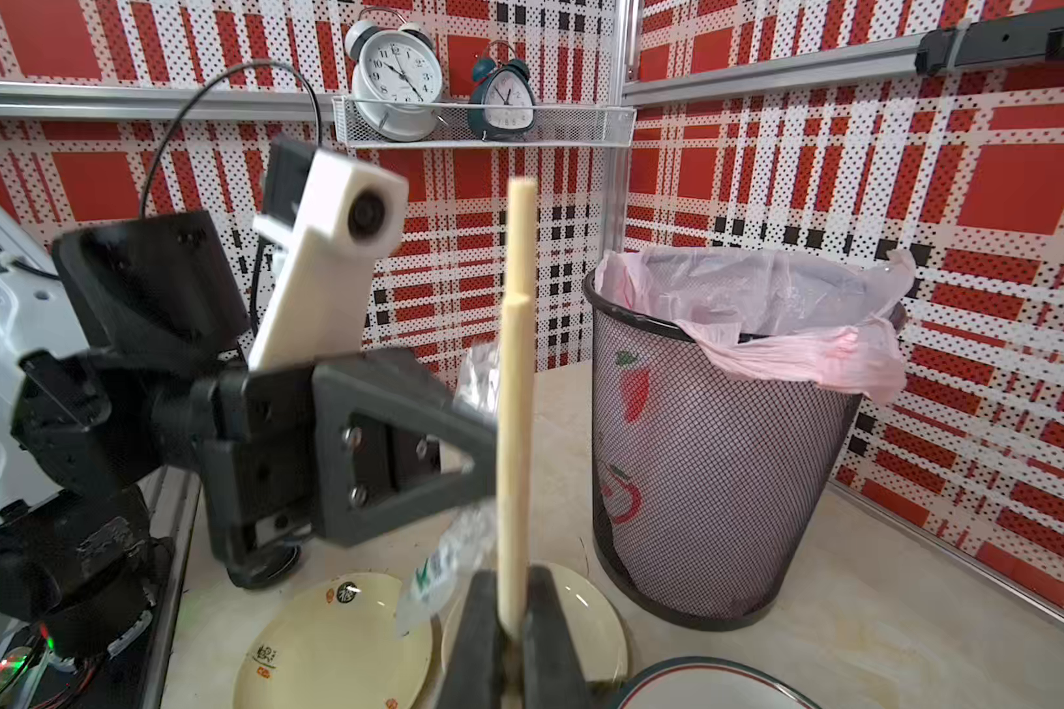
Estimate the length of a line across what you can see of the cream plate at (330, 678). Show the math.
Actual size ≈ 15.0 cm
Opposite edges: (242, 664), (429, 664)
Size in pixels = 429 - 242 = 187 px
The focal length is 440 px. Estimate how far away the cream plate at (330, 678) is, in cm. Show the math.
Distance from the camera = focal length · actual size / size in pixels = 440 · 15.0 / 187 = 35.3 cm
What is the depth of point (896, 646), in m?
0.380
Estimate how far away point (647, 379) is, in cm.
33.0
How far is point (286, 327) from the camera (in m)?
0.165
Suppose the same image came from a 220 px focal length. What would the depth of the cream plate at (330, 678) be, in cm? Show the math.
Distance from the camera = focal length · actual size / size in pixels = 220 · 15.0 / 187 = 17.6 cm
